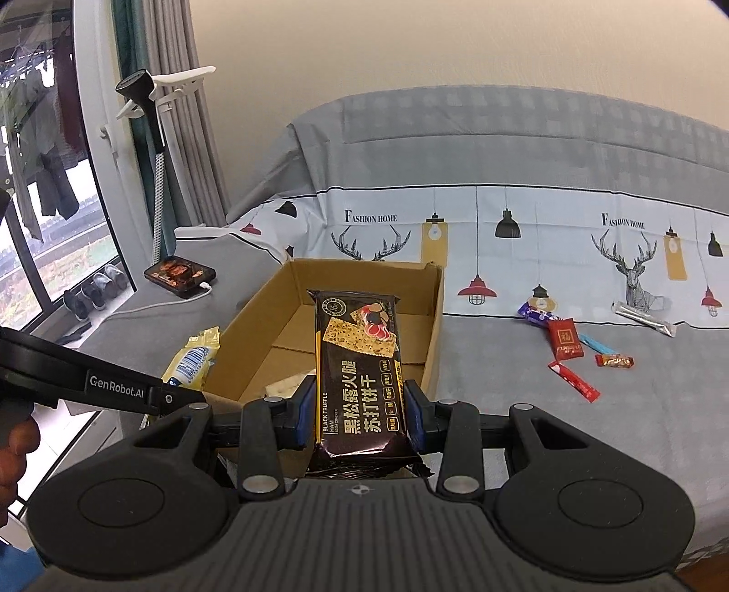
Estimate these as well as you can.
distance from the steamer stand at pixel x=176, y=78 to the silver stick at pixel x=642, y=316 is roughly 1222 millimeters
The spot at pixel x=420, y=49 and the yellow packet at pixel x=193, y=359 are 943 millimeters apart.
The z-distance from the camera to the silver stick at pixel x=642, y=316 is 523 millimeters.
Seen from the camera, the black cracker pack at pixel x=358, y=365 lies at a depth of 145 millimeters.
As the crow flies, the spot at pixel x=618, y=283 to the black cracker pack at pixel x=358, y=365 is 702 millimeters.
